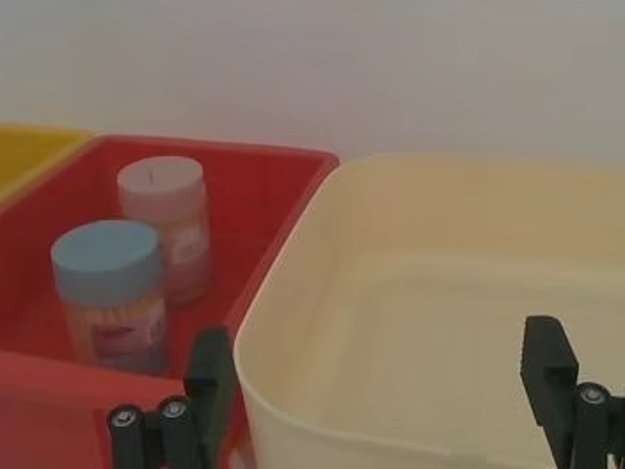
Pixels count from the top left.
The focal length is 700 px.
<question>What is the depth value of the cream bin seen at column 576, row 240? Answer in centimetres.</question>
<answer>roughly 42.5 centimetres</answer>
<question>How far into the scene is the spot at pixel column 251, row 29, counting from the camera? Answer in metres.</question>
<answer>roughly 0.515 metres</answer>
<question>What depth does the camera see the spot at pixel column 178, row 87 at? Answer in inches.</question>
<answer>roughly 21.9 inches</answer>
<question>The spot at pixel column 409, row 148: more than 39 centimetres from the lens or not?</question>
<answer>yes</answer>
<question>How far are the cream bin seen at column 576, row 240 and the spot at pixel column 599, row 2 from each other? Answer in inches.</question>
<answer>roughly 5.9 inches</answer>
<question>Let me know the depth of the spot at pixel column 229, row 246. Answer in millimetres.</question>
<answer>roughly 479 millimetres</answer>
